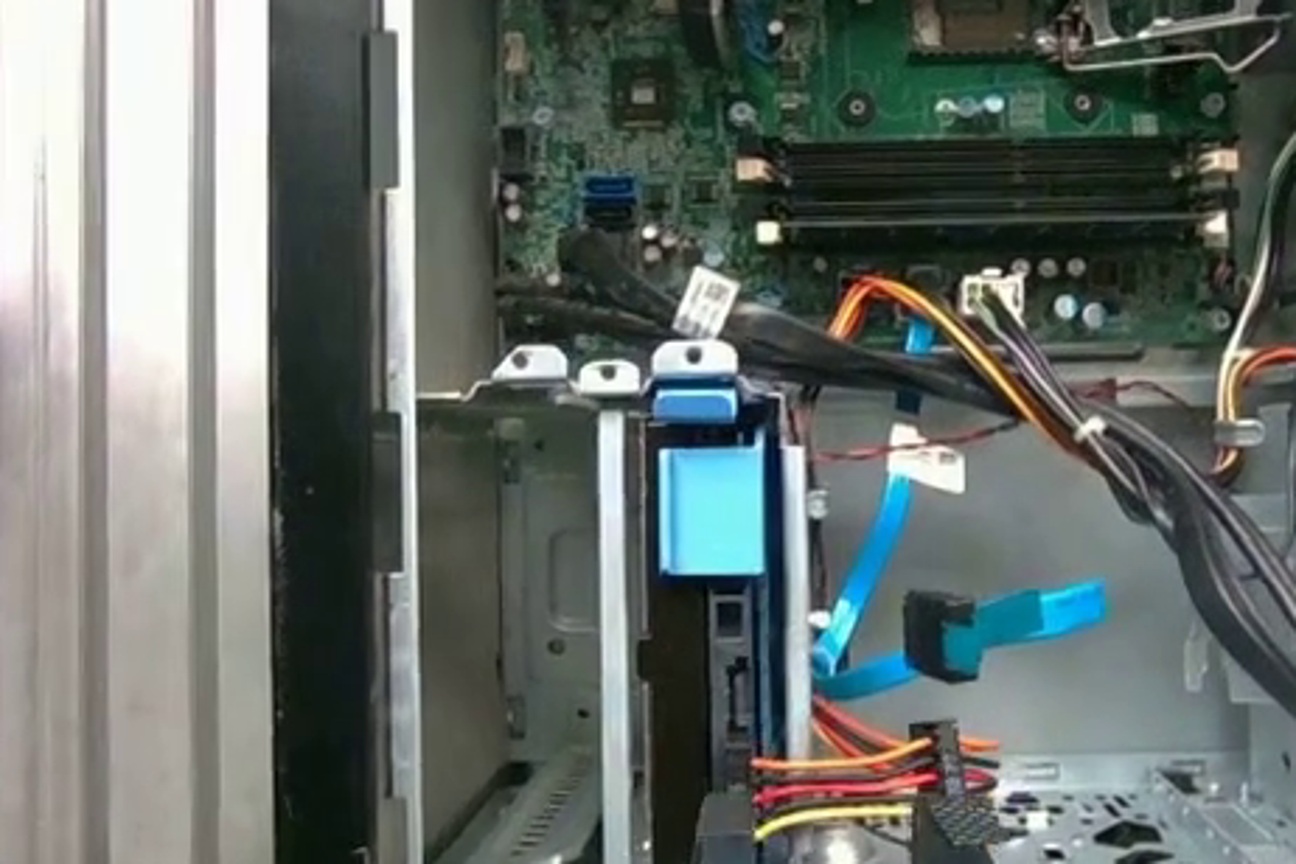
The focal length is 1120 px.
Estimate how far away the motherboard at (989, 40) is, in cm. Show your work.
Physical span ≈ 24.5 cm
Endpoints: (503, 40), (1266, 40)
Span in the image = 1266 − 503 = 763 px
Distance = focal length × physical span / span in the image = 1120 × 24.5 / 763 = 36.0 cm
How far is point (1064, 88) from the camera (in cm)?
37.0
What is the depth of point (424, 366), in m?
0.29
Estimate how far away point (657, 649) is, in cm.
23.4
